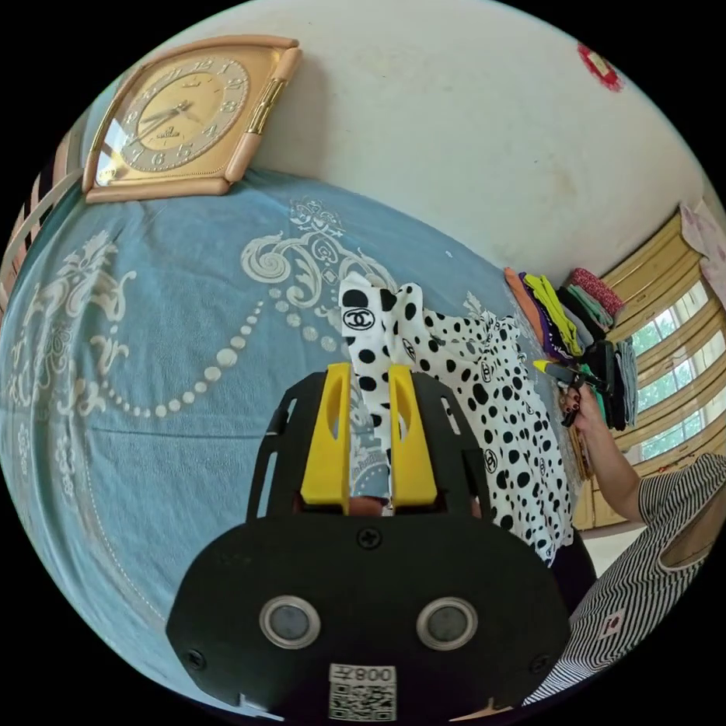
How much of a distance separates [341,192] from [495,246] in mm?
679

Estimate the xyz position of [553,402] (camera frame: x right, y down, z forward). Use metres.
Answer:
(0.649, 0.126, 0.558)

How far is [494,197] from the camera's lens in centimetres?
52.9

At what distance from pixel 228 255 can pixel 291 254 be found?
91 mm

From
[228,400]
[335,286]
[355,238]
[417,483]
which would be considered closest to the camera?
[417,483]

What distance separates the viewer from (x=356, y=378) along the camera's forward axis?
9.85 inches

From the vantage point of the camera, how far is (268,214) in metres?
0.311

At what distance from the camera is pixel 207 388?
0.569 feet

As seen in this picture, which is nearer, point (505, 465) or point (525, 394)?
point (505, 465)

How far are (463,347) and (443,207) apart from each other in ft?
1.676

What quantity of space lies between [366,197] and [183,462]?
672 millimetres

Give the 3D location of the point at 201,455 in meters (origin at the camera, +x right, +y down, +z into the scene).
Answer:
(-0.140, 0.077, 0.147)

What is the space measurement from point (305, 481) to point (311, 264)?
1.006ft

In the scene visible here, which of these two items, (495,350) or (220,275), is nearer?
(220,275)

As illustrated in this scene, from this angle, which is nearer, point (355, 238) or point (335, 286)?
point (335, 286)

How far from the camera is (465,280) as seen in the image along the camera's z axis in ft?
1.790

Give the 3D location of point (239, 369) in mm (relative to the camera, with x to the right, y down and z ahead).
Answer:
(-122, 5, 196)

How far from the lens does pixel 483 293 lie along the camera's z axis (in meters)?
0.575

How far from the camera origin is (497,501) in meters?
0.263

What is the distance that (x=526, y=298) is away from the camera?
2.461 ft

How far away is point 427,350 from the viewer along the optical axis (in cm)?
31.1

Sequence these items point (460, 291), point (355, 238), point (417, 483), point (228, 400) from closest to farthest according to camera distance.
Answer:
point (417, 483), point (228, 400), point (355, 238), point (460, 291)

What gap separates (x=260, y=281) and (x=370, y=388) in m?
0.192
